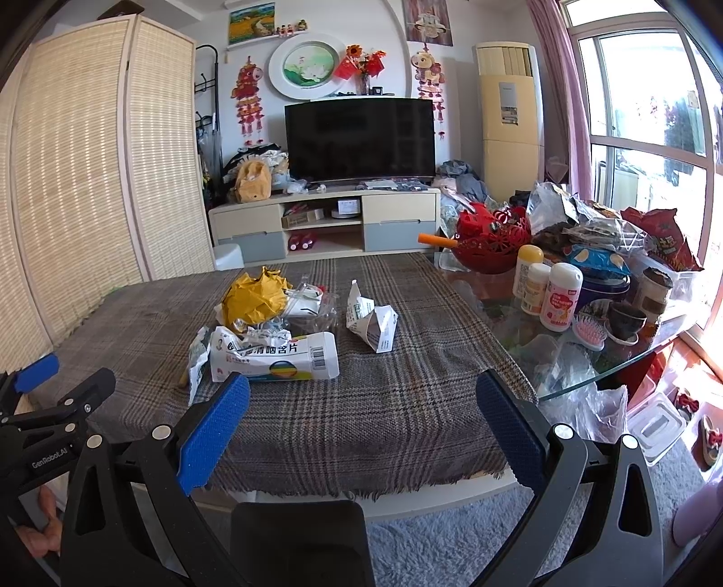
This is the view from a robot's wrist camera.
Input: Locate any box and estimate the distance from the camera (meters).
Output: (x=275, y=356), 0.30 m
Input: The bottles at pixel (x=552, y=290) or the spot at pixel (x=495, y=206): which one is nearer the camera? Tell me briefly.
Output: I'd say the bottles at pixel (x=552, y=290).
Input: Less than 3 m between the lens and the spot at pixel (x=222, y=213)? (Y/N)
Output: Y
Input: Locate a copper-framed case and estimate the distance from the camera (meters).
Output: This image doesn't seem to have a copper-framed case in it.
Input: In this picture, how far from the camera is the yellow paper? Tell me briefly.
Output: It's about 0.36 m away.
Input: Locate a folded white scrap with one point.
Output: (x=372, y=320)
